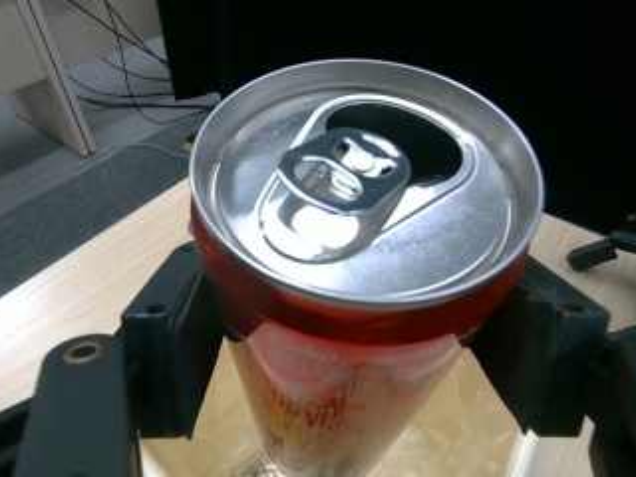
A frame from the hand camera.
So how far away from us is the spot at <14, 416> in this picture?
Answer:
The camera is 6.1 centimetres from the spot at <14, 416>.
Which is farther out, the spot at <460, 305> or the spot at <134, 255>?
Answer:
The spot at <134, 255> is further away.
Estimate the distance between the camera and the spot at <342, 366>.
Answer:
6.8 centimetres.
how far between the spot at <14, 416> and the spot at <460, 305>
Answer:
Roughly 6.6 centimetres.
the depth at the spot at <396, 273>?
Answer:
Roughly 6.5 centimetres.
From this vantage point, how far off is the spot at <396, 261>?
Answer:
Depth: 6.7 centimetres.
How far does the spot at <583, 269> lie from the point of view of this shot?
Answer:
Its depth is about 43.6 centimetres.
